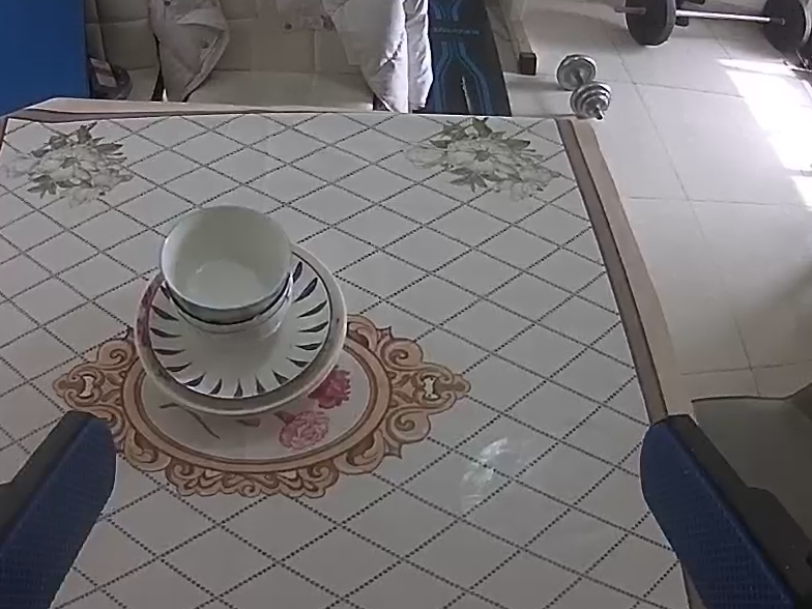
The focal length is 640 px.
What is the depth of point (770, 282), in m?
1.624
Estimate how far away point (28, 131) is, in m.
0.816
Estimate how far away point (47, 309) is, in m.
0.634
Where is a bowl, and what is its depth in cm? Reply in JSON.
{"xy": [227, 258], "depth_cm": 58.5}
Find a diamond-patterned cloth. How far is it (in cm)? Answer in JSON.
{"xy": [503, 548], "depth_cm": 50.7}
